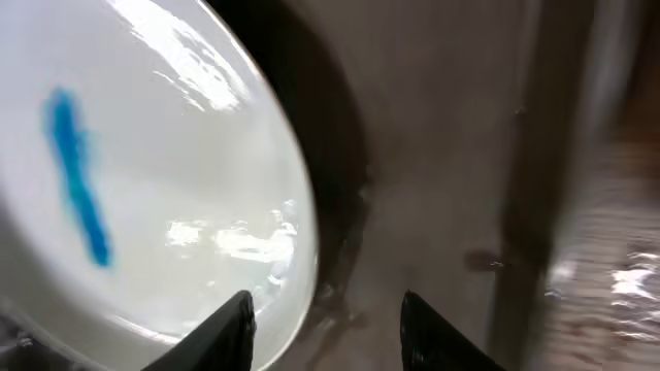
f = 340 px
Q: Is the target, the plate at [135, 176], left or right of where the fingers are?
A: To grasp the plate at [135, 176], the jaws have to slide left.
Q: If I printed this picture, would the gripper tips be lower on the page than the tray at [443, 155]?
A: Yes.
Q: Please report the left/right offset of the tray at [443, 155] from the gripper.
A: The lateral move that lines the hand up with the tray at [443, 155] is 3.7 cm right.
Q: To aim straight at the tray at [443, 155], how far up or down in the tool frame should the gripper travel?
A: Measured in the wrist cam image, the tray at [443, 155]'s vertical distance from the end effector's aim line is 3.5 cm up.
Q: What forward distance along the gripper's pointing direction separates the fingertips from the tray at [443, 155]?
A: The tray at [443, 155] lies ahead of the gripper tips, along the gripper axis, by 2.9 cm.
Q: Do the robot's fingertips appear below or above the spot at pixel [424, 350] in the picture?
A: The robot's fingertips appear above the spot at pixel [424, 350] in the picture.
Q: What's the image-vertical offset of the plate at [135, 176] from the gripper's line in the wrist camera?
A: In the gripper frame, the vertical correction needed to align with the plate at [135, 176] is 2.0 cm up.
